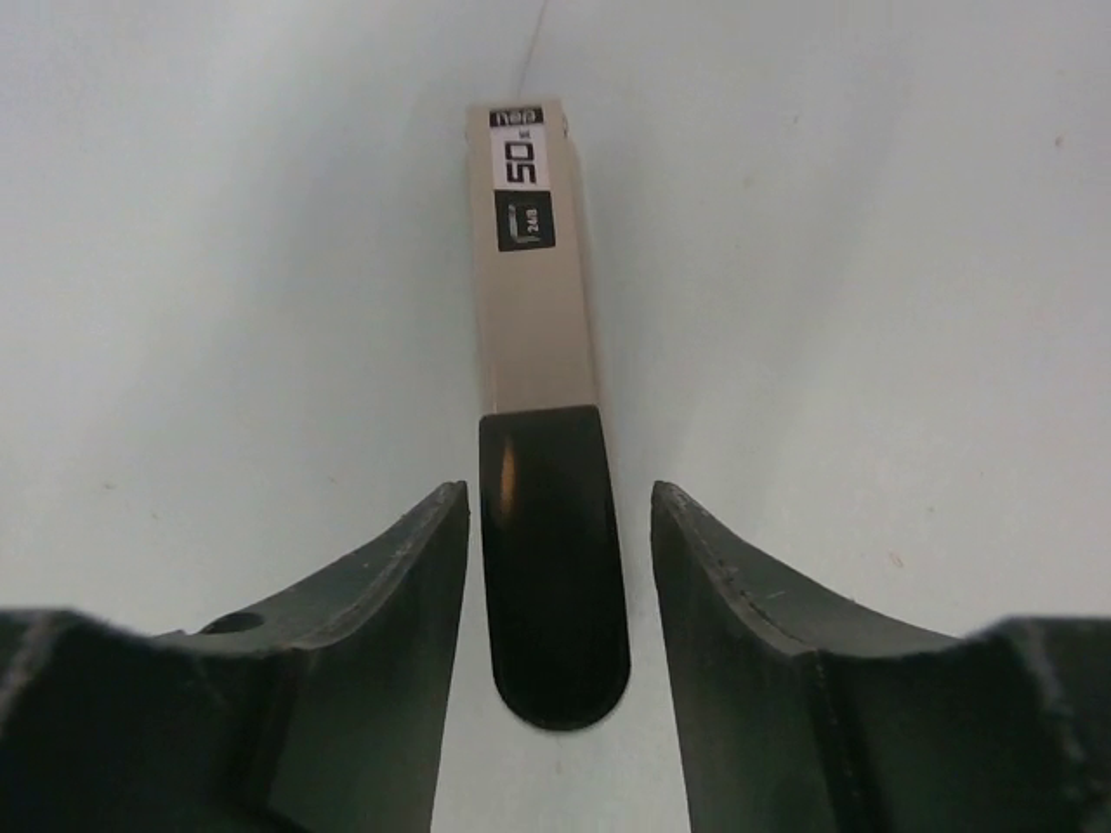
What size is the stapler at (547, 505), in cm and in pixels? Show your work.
Actual span: about 14.4 cm
Edges: (515, 105), (566, 728)
Apparent span = sqrt((566 - 515)^2 + (728 - 105)^2) = 625 px
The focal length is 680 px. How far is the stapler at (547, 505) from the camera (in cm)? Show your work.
Distance from the camera = focal length * actual span / apparent span = 680 * 14.4 / 625 = 15.7 cm
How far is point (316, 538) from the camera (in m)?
0.188
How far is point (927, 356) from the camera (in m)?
0.187
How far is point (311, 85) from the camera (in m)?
0.196
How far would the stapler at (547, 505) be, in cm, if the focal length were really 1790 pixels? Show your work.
Distance from the camera = focal length * actual span / apparent span = 1790 * 14.4 / 625 = 41.2 cm
